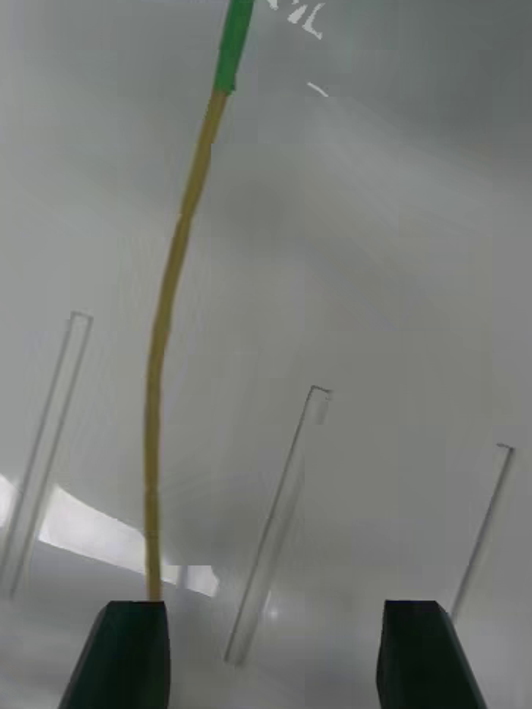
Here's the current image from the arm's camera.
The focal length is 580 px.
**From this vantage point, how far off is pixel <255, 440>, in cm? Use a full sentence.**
Pixel <255, 440> lies at roughly 14.1 cm from the camera.

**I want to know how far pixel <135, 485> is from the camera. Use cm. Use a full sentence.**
Relative to the camera, pixel <135, 485> sits at a depth of 14.3 cm.

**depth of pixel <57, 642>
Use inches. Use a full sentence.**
Pixel <57, 642> is at a depth of 5.8 in.

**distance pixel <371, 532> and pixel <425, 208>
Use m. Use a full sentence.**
As the crow flies, pixel <371, 532> to pixel <425, 208> is 0.080 m.

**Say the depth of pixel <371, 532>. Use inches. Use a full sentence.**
Relative to the camera, pixel <371, 532> sits at a depth of 5.6 in.

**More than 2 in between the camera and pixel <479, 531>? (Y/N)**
Y

